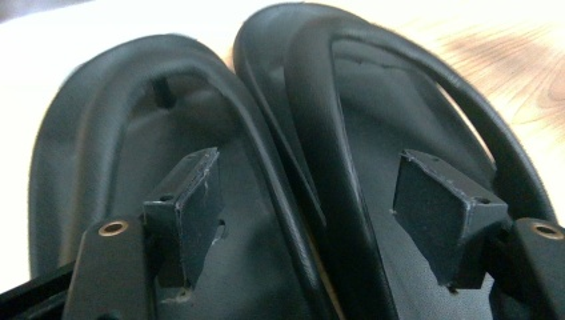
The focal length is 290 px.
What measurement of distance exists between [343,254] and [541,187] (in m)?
0.142

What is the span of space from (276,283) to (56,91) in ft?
0.599

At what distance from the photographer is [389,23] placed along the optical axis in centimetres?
23.7

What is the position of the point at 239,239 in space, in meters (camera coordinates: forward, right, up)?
(0.134, -0.020, -0.037)

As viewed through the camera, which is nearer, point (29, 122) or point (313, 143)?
point (313, 143)

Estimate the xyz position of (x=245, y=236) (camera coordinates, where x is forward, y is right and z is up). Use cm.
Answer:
(13.5, -1.7, -3.6)

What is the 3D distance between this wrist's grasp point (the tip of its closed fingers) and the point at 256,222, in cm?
4.2

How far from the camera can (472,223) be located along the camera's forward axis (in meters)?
0.070

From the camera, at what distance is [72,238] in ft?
0.381

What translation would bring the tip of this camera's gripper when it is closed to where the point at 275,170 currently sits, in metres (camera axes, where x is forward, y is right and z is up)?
(0.020, -0.013, 0.003)

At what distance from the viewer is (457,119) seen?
7.35 inches

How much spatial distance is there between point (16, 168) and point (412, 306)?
0.211 m

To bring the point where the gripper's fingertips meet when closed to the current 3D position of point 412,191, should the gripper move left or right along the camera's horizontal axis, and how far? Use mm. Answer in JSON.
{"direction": "right", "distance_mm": 32}

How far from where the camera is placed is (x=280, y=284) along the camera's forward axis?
0.121 meters

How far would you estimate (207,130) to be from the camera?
170mm

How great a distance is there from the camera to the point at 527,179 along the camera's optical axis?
16.5 cm

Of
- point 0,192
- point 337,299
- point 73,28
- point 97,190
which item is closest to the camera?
point 337,299

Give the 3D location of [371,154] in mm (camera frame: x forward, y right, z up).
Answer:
(174, 53, 4)

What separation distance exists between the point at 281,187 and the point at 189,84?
0.098m

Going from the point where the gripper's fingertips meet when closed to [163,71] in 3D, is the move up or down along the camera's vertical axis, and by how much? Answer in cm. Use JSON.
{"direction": "up", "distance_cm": 5.8}

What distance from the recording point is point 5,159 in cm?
16.0

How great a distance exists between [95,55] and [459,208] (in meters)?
0.220

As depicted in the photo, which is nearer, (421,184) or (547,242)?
(547,242)

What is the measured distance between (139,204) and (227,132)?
61 mm

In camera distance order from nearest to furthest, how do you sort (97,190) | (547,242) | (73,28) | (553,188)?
(547,242) → (97,190) → (553,188) → (73,28)

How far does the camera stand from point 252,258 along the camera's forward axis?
0.421 feet
